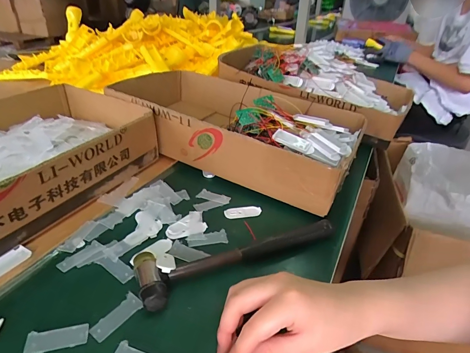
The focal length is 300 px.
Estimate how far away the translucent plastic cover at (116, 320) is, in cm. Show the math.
Edge pixels: (94, 338), (138, 297)
Actual size ≈ 5.5 cm
Size in the image = sqrt((138 - 94)^2 + (338 - 297)^2) = 60 px
Depth = focal length * actual size / size in the image = 300 * 5.5 / 60 = 27.5 cm
